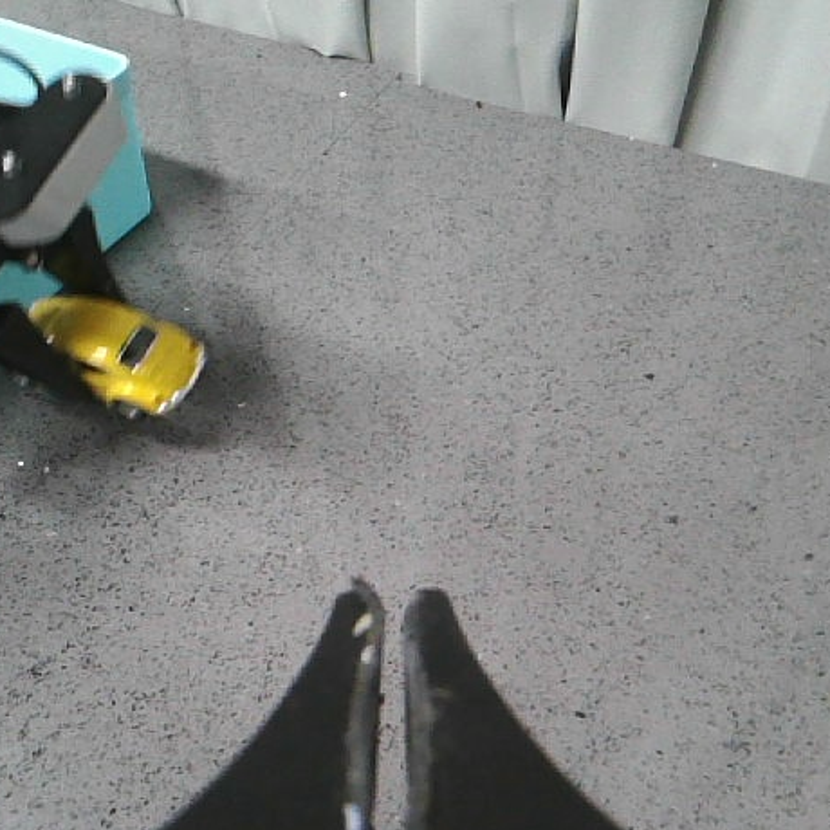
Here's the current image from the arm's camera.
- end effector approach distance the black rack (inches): Not in view
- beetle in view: Yes
